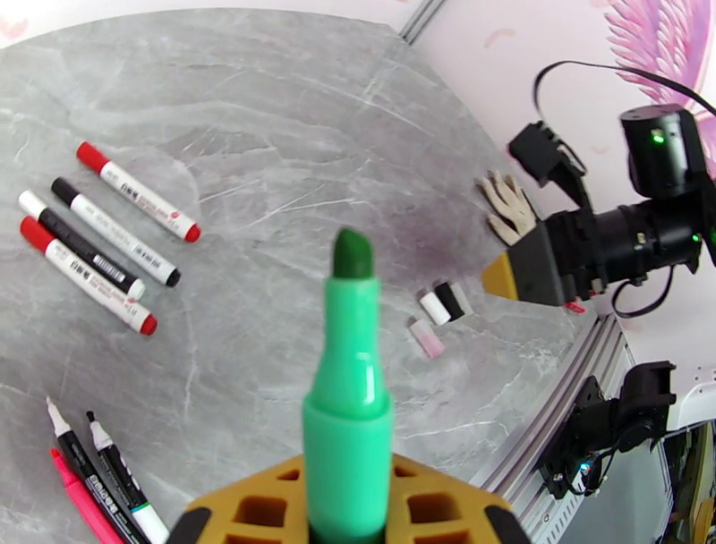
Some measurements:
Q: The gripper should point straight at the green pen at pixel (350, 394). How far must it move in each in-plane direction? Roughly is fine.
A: The offset is 0 centimeters to the left and 5 centimeters up.
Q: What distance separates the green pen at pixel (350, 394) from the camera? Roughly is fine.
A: Roughly 5 centimeters from the viewpoint.
